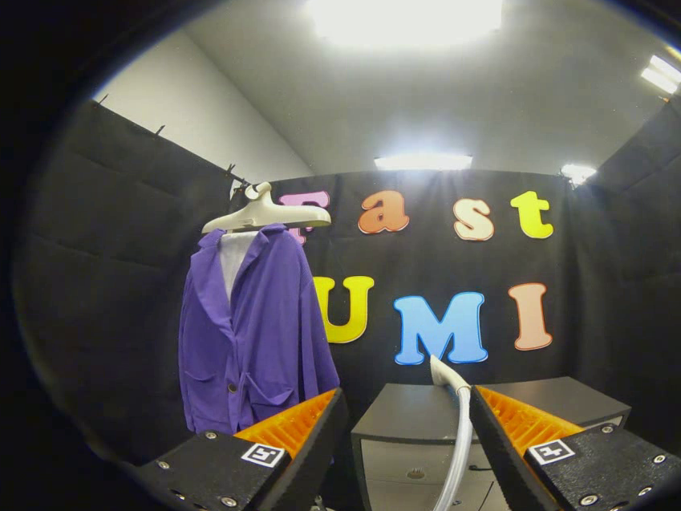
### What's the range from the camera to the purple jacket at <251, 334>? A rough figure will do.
Approx. 0.46 m

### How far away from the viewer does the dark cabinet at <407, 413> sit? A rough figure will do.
Approx. 0.40 m

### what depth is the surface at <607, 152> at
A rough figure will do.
Approx. 1.65 m

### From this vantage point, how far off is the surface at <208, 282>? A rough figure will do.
Approx. 0.54 m

